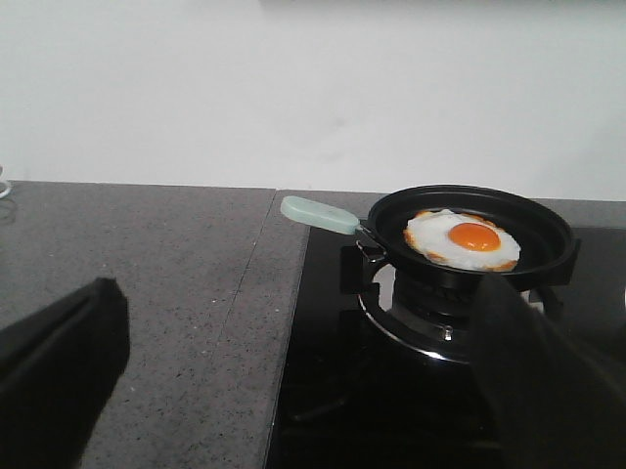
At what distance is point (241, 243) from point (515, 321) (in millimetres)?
494

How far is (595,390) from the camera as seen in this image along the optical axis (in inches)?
2.69

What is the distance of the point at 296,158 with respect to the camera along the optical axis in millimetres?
697

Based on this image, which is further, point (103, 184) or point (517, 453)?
point (103, 184)

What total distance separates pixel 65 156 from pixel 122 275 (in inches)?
12.38

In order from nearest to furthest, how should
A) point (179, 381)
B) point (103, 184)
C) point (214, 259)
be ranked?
point (179, 381)
point (214, 259)
point (103, 184)

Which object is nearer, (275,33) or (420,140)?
(275,33)

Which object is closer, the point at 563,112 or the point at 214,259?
the point at 214,259

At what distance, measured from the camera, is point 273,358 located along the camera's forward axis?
39.0cm

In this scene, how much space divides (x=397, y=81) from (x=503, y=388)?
58.9 centimetres

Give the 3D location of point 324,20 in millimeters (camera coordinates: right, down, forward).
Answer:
(13, -243, 606)

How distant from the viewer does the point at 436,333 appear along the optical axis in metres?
0.394

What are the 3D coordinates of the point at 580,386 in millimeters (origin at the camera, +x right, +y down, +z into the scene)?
(39, 25, 71)

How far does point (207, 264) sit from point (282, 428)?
0.236 m

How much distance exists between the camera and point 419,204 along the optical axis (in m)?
0.482

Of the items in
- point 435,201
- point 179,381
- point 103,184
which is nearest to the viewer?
point 179,381

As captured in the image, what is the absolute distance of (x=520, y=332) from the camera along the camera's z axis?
0.084 metres

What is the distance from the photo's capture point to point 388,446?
313 mm

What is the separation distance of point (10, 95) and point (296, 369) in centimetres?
59.1

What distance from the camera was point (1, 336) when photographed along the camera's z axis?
0.071 metres

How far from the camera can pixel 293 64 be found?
0.634 metres

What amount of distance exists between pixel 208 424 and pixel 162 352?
3.46 inches

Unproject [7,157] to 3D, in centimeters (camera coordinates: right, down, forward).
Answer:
(-46.0, -8.3, 72.6)
